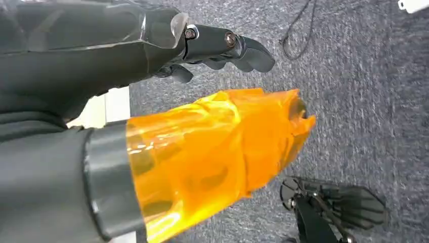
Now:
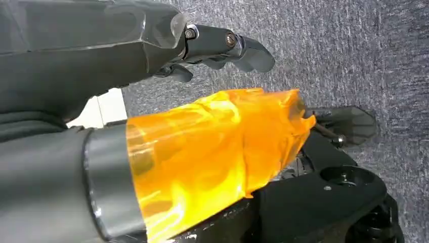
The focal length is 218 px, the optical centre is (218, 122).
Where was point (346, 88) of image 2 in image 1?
[356, 167]
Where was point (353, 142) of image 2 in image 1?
[361, 225]
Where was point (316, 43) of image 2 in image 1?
[329, 118]
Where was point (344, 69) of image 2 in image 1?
[355, 148]
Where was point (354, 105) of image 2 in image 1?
[363, 186]
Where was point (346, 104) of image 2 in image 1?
[355, 184]
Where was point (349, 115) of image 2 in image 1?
[358, 196]
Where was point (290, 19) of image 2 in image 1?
[305, 90]
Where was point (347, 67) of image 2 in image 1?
[359, 147]
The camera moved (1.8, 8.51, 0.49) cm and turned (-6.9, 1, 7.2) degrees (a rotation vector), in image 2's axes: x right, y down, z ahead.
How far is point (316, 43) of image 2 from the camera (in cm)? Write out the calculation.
Match in image 1: (329, 118)
Lens distortion: small
With the camera's turn undone = (329, 118) rotated by (6.9, -1, -7.2) degrees = (323, 78)
Shift in y = 78 - 43 = 35 px
Pixels from centre = 78 - 122 = -44 px
Depth = (focal length * move down - pixels from centre * move ahead) / shift = (218 * 8.51 - (-44) * 0.49) / 35 = (1855.18 - (-21.56)) / 35 = 1876.74 / 35 = 53.6 cm
